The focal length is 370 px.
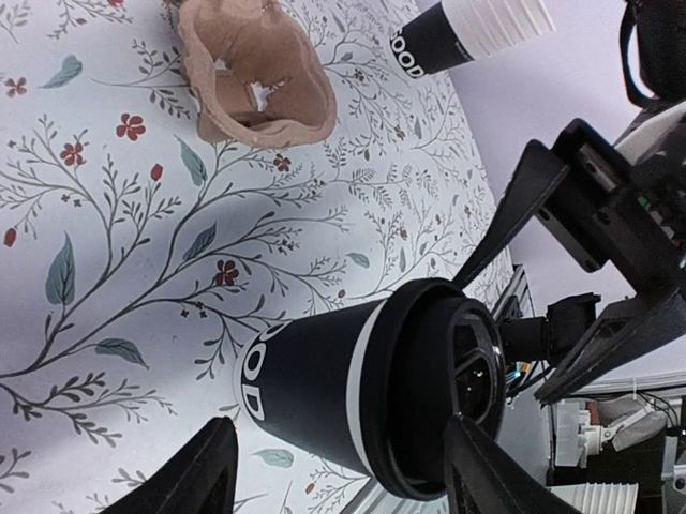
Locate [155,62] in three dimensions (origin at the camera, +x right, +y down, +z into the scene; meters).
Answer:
(-0.109, -0.112, 0.178)

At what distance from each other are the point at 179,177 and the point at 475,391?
0.176 meters

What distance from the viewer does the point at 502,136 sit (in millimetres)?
584

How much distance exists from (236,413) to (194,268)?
8.1cm

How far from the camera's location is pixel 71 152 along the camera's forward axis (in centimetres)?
13.8

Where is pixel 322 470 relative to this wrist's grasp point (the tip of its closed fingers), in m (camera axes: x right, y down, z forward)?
(-0.012, 0.092, 0.117)

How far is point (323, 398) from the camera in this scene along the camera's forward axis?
0.120 metres

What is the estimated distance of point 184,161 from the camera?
18.5 centimetres

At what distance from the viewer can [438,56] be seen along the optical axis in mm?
358

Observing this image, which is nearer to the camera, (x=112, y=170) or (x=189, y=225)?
(x=112, y=170)

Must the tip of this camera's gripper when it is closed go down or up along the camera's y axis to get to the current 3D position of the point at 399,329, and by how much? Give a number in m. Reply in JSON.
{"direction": "up", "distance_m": 0.028}

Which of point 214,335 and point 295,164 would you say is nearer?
point 214,335

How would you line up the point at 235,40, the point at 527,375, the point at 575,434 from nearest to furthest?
the point at 235,40 < the point at 527,375 < the point at 575,434

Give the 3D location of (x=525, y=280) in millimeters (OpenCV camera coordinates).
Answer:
(358, 55, 643)

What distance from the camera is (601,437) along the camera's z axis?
0.905 meters

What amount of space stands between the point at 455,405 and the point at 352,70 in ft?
1.058

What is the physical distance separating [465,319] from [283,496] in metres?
0.157

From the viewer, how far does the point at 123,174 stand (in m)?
0.158

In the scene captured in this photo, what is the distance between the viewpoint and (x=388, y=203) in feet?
1.070

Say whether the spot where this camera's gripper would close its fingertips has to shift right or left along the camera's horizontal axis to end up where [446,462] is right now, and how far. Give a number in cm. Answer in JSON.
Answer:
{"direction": "right", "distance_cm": 3.1}

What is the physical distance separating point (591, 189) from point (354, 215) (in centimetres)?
17.8

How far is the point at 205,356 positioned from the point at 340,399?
9.3 centimetres

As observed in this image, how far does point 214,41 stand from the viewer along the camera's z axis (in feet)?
0.613

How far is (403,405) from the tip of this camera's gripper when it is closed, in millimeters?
23

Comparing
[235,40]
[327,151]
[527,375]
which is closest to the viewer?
[235,40]

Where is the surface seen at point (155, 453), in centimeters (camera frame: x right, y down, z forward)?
(-8.8, 9.6, 14.1)
